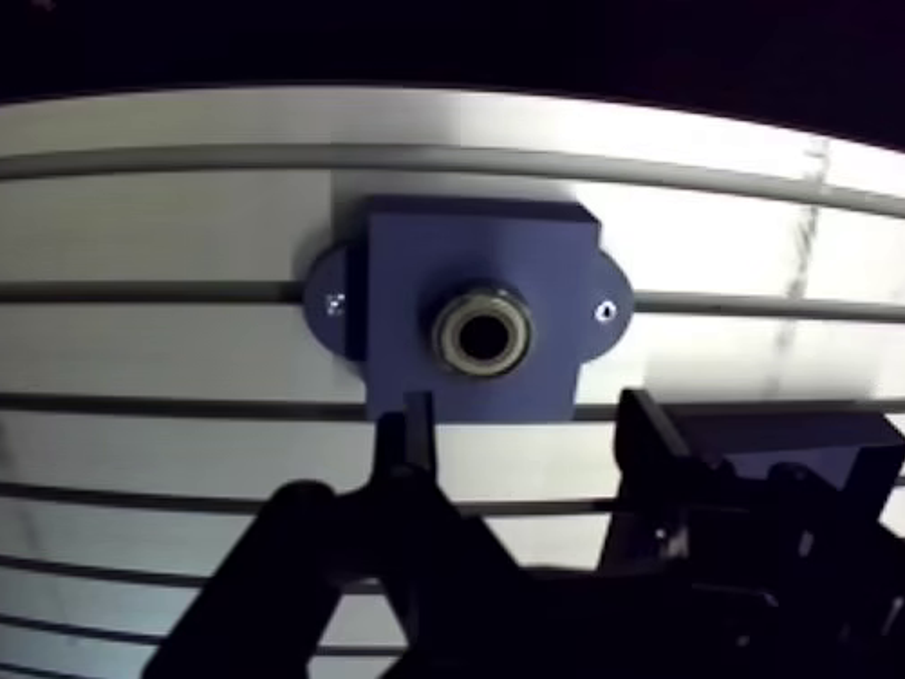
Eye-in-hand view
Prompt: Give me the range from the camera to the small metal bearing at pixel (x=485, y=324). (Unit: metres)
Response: roughly 0.224 metres

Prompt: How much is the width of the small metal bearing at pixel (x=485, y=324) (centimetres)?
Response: roughly 3.2 centimetres

